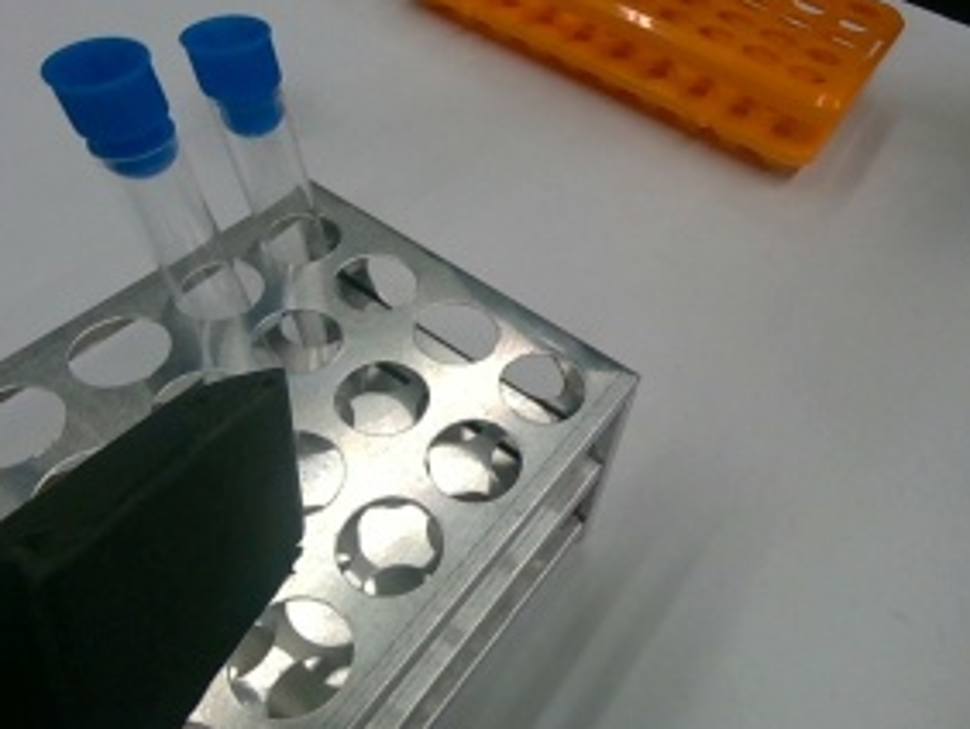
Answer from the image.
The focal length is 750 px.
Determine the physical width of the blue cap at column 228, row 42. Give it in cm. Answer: about 1.4cm
